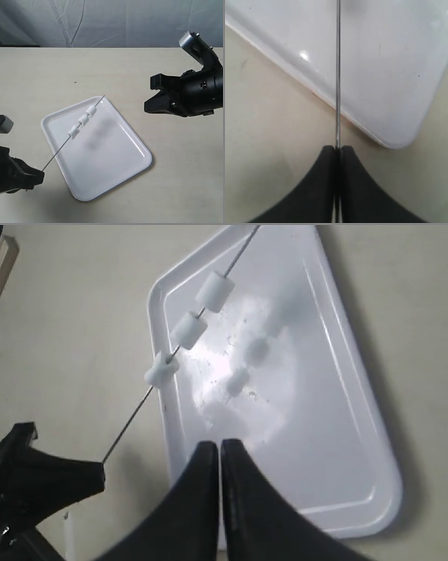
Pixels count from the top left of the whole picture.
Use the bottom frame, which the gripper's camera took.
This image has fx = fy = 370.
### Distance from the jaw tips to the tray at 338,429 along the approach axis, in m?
about 0.119 meters

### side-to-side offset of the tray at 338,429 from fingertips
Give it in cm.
8.2 centimeters right

